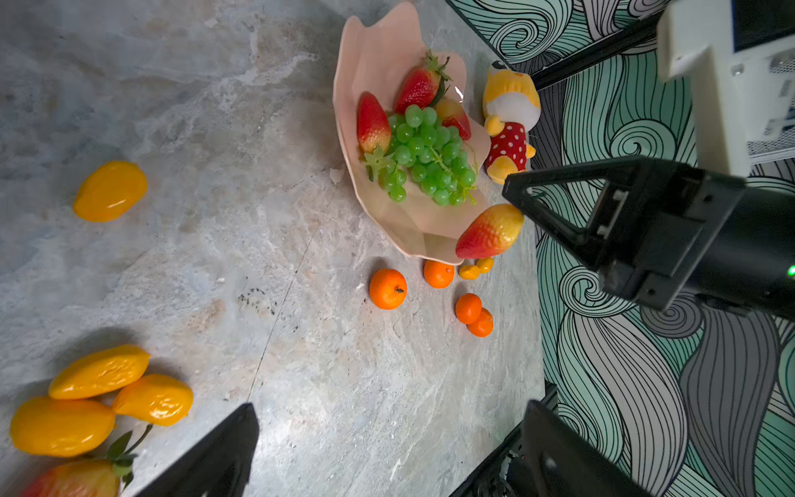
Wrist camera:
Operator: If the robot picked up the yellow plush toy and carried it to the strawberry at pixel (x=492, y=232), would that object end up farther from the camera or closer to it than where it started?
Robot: closer
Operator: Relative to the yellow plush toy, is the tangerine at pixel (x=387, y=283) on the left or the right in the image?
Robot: left
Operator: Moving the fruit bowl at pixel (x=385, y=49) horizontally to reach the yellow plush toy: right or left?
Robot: right
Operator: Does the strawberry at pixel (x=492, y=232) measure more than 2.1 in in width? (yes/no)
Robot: no
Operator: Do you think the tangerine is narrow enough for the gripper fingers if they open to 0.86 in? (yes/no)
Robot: no
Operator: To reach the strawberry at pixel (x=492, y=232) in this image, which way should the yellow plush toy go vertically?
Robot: down
